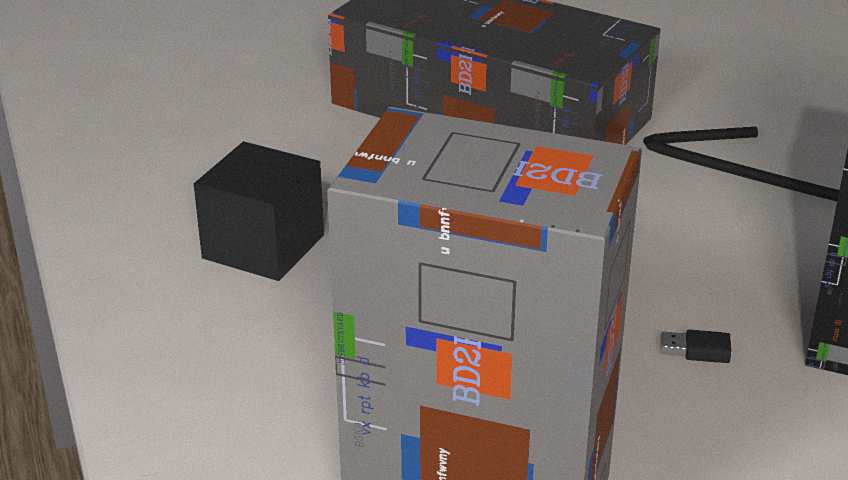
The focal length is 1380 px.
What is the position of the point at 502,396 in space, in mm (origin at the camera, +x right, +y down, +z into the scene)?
(29, 58, 512)

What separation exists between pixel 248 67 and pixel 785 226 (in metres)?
0.37

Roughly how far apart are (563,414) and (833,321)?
0.653ft

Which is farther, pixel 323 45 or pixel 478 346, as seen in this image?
pixel 323 45

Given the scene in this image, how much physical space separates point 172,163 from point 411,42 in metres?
0.16

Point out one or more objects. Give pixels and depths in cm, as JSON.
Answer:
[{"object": "box", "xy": [479, 300], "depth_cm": 49.1}]

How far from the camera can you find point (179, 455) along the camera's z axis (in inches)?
24.22

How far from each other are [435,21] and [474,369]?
375 mm

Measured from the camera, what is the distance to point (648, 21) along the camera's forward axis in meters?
0.98

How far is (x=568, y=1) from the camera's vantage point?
39.84 inches

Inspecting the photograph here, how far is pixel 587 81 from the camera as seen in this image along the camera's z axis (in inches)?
30.47

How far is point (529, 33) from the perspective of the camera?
824 millimetres

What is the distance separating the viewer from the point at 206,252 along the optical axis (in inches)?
29.00

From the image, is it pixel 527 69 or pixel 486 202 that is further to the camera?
pixel 527 69

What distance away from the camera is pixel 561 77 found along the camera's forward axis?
0.78 metres

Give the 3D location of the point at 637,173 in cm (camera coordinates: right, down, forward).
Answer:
(7.9, -2.4, 51.0)

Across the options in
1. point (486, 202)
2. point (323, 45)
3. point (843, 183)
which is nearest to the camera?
point (486, 202)

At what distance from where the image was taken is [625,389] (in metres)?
0.65
